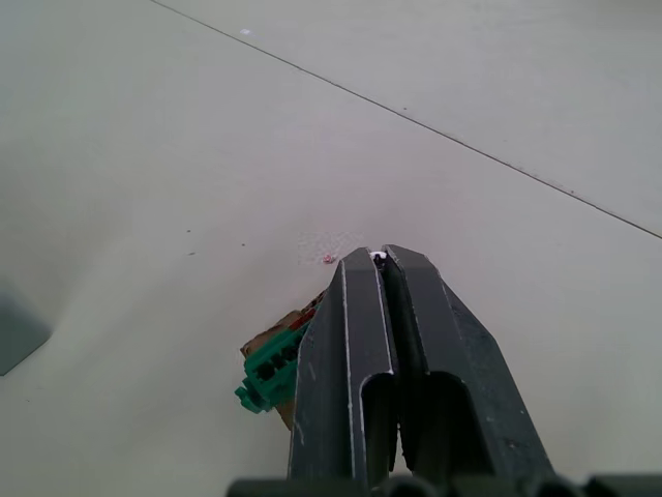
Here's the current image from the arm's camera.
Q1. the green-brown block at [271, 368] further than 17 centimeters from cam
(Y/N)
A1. N

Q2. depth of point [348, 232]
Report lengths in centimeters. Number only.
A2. 16

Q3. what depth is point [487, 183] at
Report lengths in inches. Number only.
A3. 7

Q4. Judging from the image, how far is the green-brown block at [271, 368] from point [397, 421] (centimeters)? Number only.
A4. 4

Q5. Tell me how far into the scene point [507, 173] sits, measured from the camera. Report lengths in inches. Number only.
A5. 7

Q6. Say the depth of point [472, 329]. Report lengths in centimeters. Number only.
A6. 7

